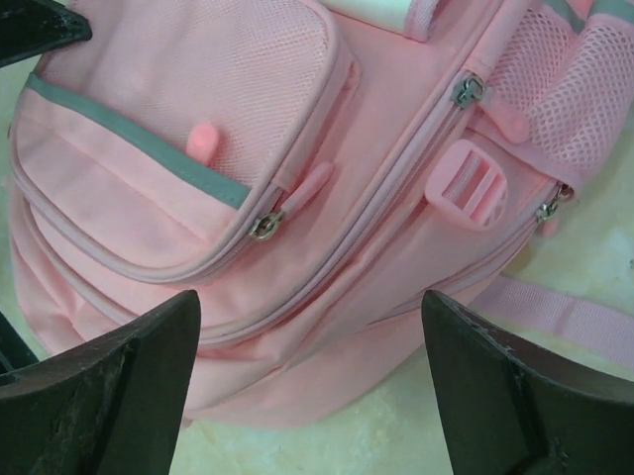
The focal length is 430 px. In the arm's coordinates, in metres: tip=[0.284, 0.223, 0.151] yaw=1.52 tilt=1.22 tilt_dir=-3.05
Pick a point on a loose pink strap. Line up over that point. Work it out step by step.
Loose pink strap: at (597, 327)
Spot straight below the gripper: (352, 318)
Gap right in the picture ~ 0.112 m
Gap up in the picture ~ 0.001 m
Picture right, in the arm's axes = (cos(yaw), sin(yaw)) = (cos(1.52), sin(1.52)) = (0.051, 0.999)
Picture up, in the arm's axes = (-sin(yaw), cos(yaw)) = (-0.999, 0.051)
Move = gap right * picture right + gap up * picture up = 0.112 * (0.051, 0.999) + 0.001 * (-0.999, 0.051) = (0.005, 0.112) m
Target = tip + move = (0.284, 0.223) + (0.005, 0.112) = (0.289, 0.335) m
Distance to move = sqrt(0.005**2 + 0.112**2) = 0.112 m
Already lined up (within 0.02 m)? 0.112 >= 0.02, so no
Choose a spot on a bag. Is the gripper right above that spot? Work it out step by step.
Bag: at (200, 99)
Spot straight below the gripper: (352, 318)
Gap right in the picture ~ -0.059 m
Gap up in the picture ~ 0.100 m
Picture right, in the arm's axes = (cos(yaw), sin(yaw)) = (cos(1.52), sin(1.52)) = (0.051, 0.999)
Picture up, in the arm's axes = (-sin(yaw), cos(yaw)) = (-0.999, 0.051)
Move = gap right * picture right + gap up * picture up = -0.059 * (0.051, 0.999) + 0.100 * (-0.999, 0.051) = (-0.103, -0.054) m
Target = tip + move = (0.284, 0.223) + (-0.103, -0.054) = (0.181, 0.169) m
Distance to move = sqrt((-0.103)**2 + (-0.054)**2) = 0.116 m
Lined up (within 0.02 m)? 0.116 >= 0.02, so no
